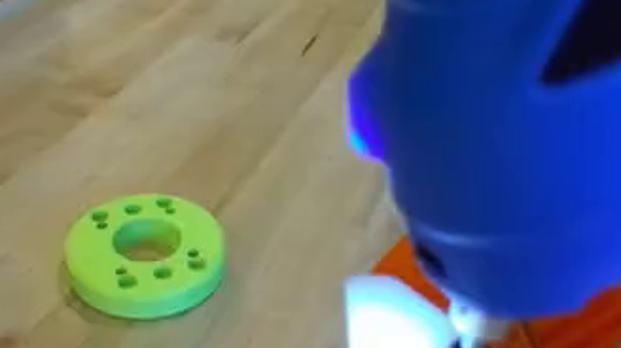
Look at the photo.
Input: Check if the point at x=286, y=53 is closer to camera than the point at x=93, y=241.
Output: No
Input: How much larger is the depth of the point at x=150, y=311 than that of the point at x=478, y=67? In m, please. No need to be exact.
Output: 0.28 m
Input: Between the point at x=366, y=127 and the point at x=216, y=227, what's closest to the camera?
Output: The point at x=366, y=127
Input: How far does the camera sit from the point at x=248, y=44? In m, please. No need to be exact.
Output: 0.65 m
